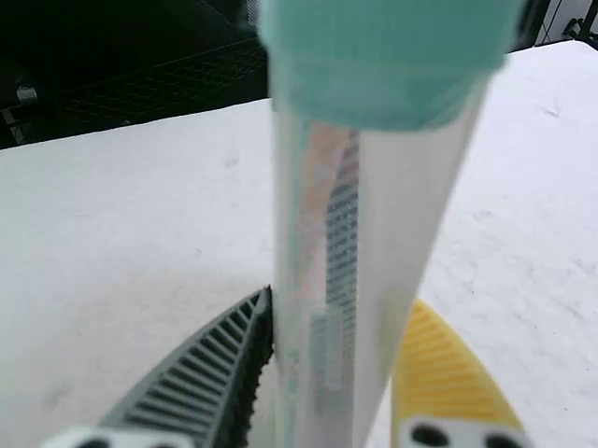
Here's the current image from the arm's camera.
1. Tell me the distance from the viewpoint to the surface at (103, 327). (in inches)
11.0 inches
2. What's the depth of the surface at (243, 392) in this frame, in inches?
3.8 inches
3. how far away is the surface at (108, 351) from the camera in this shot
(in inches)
10.4 inches
